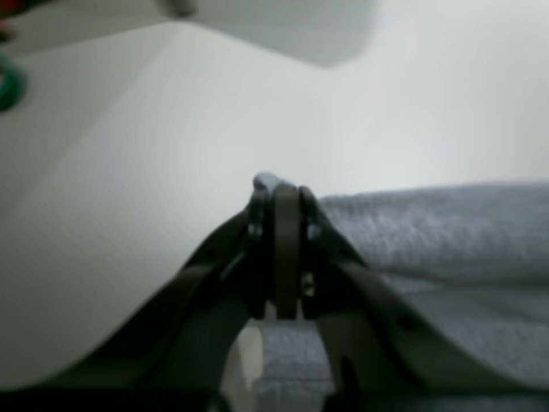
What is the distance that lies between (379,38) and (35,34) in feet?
1.234

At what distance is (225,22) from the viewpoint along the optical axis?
0.305 metres

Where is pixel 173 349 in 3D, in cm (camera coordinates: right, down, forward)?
(-1.9, 2.7, 5.7)

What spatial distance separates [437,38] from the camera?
271mm

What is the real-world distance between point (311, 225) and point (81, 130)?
1.041 ft

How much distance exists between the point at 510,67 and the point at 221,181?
27.4cm

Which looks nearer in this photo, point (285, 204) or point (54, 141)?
point (285, 204)

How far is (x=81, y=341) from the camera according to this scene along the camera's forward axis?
28.7 centimetres

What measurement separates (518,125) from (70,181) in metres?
0.421

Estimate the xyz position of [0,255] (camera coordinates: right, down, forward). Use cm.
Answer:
(-28.0, 5.1, 31.7)

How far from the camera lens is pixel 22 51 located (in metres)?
0.353

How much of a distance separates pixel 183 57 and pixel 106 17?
0.109 meters

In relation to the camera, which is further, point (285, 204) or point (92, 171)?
point (92, 171)

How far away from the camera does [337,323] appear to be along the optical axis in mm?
79

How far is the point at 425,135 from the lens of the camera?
26.8 cm

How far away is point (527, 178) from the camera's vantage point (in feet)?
0.837

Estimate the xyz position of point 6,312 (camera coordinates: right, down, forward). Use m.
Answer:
(-0.265, 0.106, 0.305)

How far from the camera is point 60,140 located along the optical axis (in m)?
0.324

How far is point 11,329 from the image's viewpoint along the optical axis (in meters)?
0.301

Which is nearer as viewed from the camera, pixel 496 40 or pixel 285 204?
pixel 285 204

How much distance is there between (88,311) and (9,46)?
1.047ft
